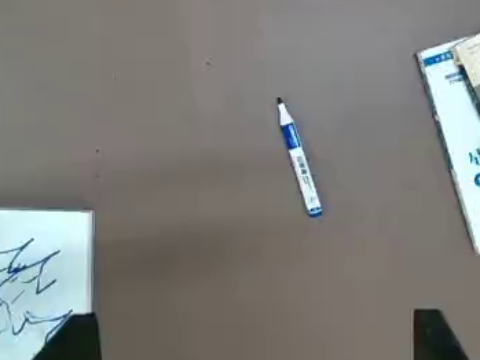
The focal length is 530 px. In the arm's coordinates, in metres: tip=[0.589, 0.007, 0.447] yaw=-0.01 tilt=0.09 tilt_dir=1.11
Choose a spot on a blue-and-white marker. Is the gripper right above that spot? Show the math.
Blue-and-white marker: at (286, 124)
Where the gripper would land: (269, 161)
Gap right in the picture ≈ 0.020 m
Gap up in the picture ≈ 0.042 m
Picture right, in the arm's axes = (cos(yaw), sin(yaw)) = (cos(-0.01), sin(-0.01)) = (1.000, -0.010)
Picture up, in the arm's axes = (-sin(yaw), cos(yaw)) = (0.010, 1.000)
Move = gap right * picture right + gap up * picture up = 0.020 * (1.000, -0.010) + 0.042 * (0.010, 1.000) = (0.020, 0.042) m
New position = tip + move = (0.589, 0.007) + (0.020, 0.042) = (0.609, 0.049) m
Distance to move = sqrt(0.020^2 + 0.042^2) = 0.047 m
Lined up (within 0.02 m)? 0.047 >= 0.02, so no
